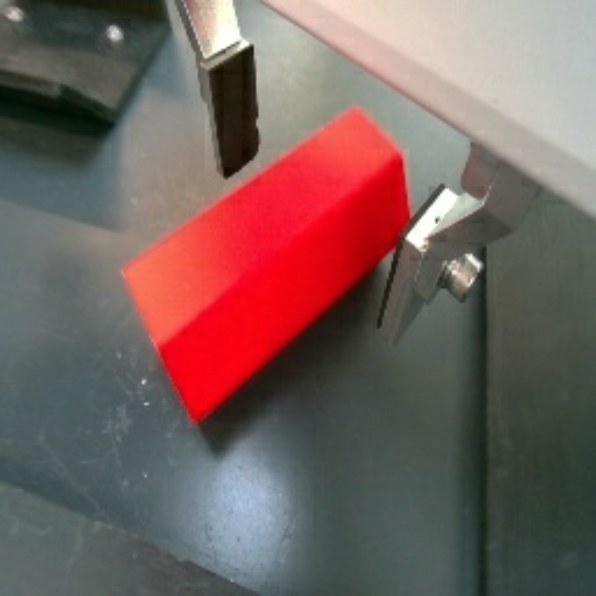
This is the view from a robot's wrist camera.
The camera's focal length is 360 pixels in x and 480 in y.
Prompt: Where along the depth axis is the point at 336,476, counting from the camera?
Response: 133 mm

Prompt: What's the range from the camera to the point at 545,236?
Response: 141 mm

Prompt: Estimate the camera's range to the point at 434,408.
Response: 142 mm

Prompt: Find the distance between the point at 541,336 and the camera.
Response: 127 mm

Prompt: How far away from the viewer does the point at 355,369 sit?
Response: 149 mm

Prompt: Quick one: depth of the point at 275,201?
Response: 125 mm

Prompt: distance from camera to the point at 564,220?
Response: 138 mm

